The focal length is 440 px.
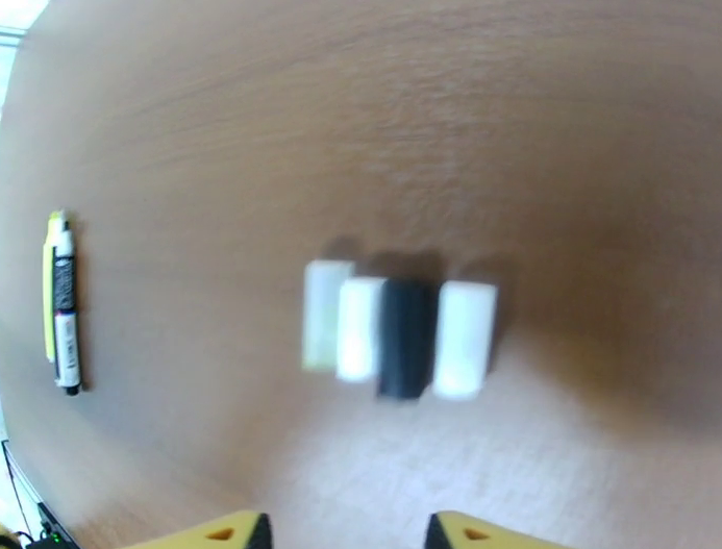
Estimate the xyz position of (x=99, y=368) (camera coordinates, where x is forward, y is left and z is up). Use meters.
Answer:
(0.262, 0.183, -0.063)

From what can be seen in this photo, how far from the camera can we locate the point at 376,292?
0.136m

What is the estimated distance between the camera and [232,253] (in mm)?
186

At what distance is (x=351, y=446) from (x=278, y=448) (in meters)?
0.038

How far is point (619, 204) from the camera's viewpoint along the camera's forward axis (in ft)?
0.364

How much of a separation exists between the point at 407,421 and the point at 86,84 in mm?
338

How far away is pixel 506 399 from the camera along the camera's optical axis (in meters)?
0.130

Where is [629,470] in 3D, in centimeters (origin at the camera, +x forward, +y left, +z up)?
(10.9, -8.6, -6.1)

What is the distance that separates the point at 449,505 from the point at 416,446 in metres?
0.026

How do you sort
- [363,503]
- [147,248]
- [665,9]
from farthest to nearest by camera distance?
[147,248]
[363,503]
[665,9]

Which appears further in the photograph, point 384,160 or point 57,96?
point 57,96

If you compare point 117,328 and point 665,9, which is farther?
point 117,328

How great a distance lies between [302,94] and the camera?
0.164 m

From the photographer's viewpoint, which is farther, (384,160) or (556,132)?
(384,160)

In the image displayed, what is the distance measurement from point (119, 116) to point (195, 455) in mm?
215

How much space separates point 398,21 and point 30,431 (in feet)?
1.885

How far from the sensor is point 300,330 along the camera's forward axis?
0.554ft

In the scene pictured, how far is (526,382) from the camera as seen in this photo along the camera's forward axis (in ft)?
0.417

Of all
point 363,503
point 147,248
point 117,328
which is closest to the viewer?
point 363,503

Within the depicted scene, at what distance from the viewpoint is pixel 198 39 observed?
7.82 inches

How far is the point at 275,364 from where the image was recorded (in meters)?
0.176

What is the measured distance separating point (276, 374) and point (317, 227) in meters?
0.062

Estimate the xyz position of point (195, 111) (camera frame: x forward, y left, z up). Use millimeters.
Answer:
(198, 83, 82)
